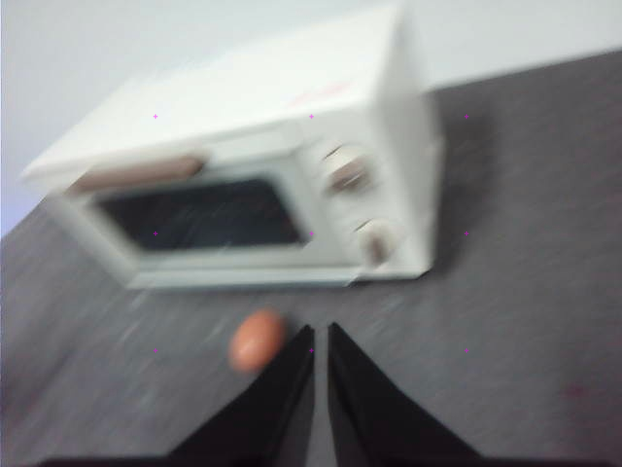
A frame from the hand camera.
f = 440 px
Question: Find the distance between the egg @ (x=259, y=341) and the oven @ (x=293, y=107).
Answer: approximately 20.4 centimetres

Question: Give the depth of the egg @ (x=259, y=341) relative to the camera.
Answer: approximately 38.9 centimetres

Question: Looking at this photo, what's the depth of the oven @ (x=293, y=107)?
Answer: approximately 31.3 centimetres

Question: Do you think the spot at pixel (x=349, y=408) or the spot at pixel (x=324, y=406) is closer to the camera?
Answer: the spot at pixel (x=349, y=408)

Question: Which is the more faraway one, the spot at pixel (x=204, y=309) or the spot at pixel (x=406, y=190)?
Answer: the spot at pixel (x=204, y=309)

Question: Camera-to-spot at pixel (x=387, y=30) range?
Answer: approximately 36.6 centimetres

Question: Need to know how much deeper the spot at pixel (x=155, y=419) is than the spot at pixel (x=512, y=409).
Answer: approximately 9.8 centimetres

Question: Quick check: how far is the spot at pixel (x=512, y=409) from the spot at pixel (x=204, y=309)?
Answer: approximately 32.8 centimetres

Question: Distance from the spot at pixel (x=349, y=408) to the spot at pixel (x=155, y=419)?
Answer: approximately 38.6 centimetres

